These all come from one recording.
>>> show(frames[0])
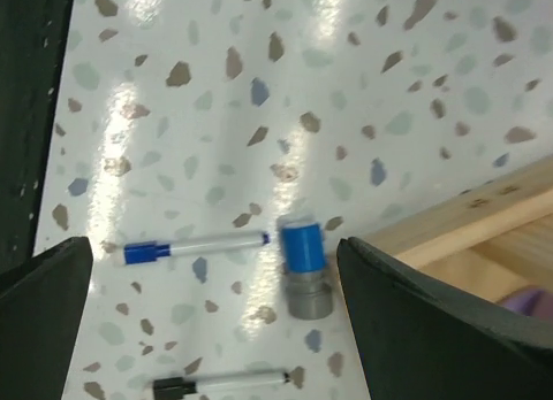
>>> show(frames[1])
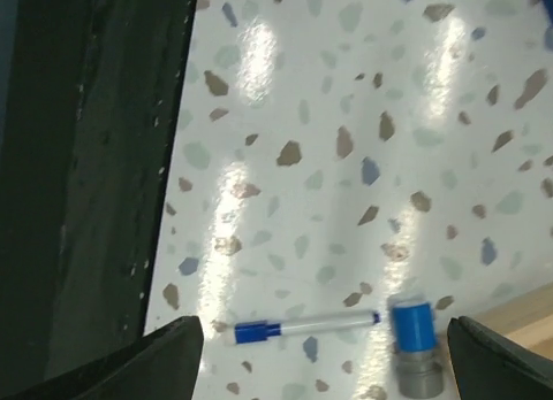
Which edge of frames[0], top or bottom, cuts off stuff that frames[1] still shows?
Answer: top
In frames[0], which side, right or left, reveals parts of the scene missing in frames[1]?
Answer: right
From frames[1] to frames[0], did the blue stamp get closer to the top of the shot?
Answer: yes
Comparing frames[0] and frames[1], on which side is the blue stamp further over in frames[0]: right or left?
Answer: left
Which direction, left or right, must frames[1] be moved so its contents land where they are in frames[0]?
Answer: left
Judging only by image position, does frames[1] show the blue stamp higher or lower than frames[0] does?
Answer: lower
